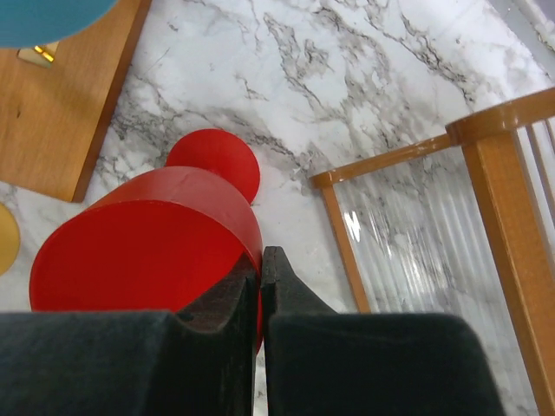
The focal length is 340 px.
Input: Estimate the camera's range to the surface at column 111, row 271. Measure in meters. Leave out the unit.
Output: 0.140
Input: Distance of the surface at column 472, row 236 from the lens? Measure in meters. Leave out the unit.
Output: 0.307
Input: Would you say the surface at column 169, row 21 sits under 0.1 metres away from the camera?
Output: no
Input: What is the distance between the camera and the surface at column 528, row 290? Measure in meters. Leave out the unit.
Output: 0.141
